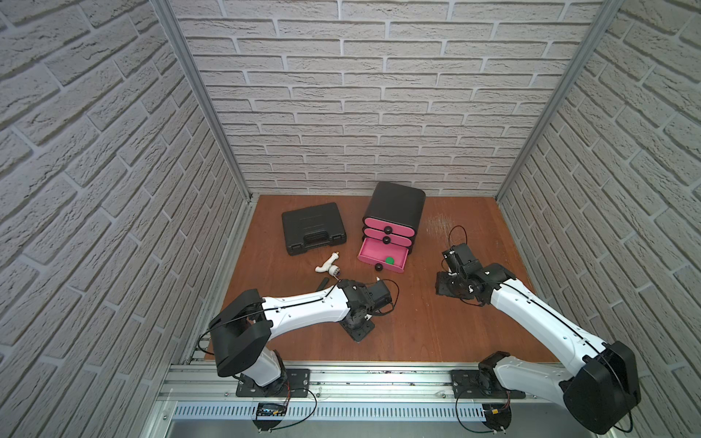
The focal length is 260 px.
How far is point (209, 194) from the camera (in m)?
0.960
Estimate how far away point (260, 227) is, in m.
1.116
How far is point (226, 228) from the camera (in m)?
1.096
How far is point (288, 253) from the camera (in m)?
1.023
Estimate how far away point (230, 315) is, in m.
0.460
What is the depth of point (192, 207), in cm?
86.2
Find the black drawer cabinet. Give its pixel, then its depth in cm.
(401, 204), 99.3 cm
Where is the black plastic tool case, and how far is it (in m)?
(317, 226), 1.049 m
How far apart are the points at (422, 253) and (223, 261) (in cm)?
79.8
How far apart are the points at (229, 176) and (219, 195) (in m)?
0.132
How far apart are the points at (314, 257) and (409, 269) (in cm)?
37.0
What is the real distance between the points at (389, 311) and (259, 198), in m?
0.843
